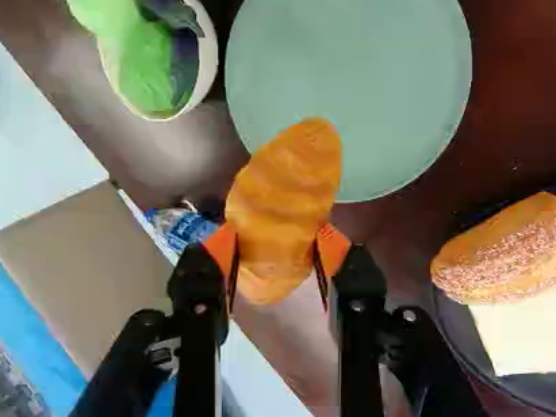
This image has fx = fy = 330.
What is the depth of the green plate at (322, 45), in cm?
33.1
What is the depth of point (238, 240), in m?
0.173
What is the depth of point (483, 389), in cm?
37.9
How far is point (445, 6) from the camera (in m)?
0.273
